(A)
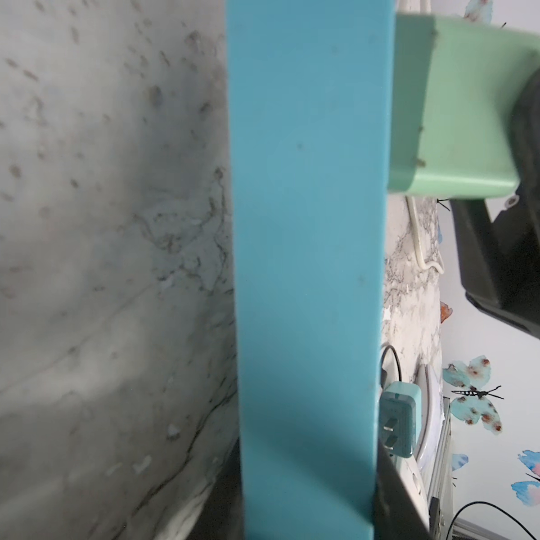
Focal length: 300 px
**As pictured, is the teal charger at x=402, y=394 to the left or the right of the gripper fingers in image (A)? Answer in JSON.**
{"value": "right"}

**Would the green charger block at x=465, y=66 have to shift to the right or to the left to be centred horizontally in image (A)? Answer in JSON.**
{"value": "left"}

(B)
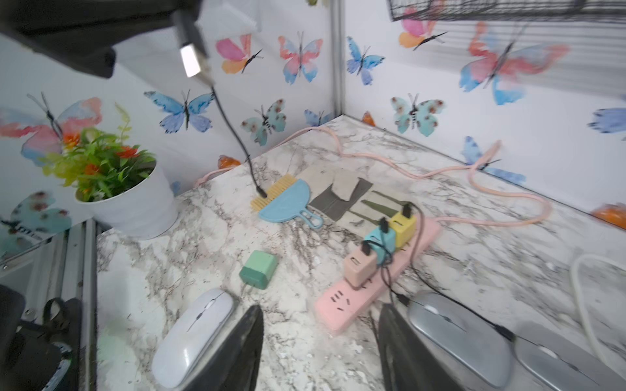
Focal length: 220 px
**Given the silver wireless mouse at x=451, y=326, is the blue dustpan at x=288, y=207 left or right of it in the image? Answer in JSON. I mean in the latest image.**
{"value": "left"}

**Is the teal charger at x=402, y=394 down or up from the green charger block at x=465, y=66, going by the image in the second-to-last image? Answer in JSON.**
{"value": "down"}

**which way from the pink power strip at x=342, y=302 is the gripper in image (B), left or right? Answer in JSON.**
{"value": "left"}

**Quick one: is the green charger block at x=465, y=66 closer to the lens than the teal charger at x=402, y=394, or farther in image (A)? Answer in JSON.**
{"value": "closer"}

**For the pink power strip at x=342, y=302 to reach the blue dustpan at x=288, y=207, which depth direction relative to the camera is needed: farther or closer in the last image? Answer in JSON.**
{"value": "farther"}

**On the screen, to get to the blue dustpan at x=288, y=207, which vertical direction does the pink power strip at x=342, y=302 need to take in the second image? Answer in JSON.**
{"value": "up"}

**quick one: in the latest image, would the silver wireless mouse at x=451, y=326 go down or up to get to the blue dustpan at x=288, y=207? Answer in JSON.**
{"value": "up"}

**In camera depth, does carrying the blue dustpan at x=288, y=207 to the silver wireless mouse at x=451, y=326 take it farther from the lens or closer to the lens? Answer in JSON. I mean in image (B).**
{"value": "closer"}

